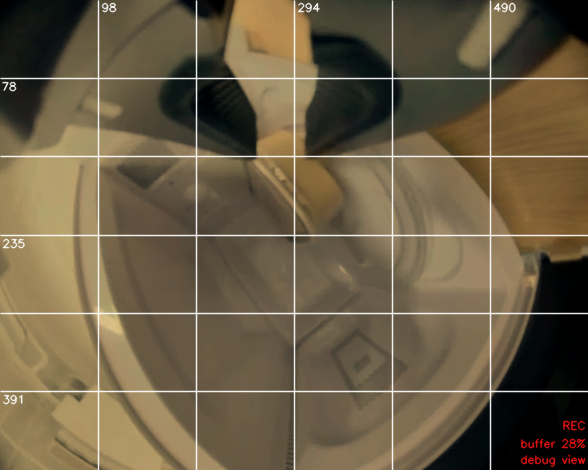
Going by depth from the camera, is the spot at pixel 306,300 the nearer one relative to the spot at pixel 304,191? No
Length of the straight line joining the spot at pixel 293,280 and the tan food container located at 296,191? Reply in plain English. roughly 24.4 cm
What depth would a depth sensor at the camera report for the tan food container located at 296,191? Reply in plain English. I'd estimate 12.6 cm.
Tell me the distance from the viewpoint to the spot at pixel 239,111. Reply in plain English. Close to 7.6 cm.
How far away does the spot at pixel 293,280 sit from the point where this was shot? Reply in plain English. That's 33.3 cm.
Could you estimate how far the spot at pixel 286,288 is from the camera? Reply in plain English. That's 32.8 cm.
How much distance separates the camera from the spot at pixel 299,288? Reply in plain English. I'd say 32.9 cm.
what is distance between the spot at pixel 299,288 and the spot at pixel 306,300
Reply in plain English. I get 2.8 cm.
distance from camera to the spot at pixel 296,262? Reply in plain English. Depth: 34.3 cm.
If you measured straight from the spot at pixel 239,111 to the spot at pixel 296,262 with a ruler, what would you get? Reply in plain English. It comes to 29.8 cm.
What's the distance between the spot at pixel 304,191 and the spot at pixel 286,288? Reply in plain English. About 24.8 cm apart.
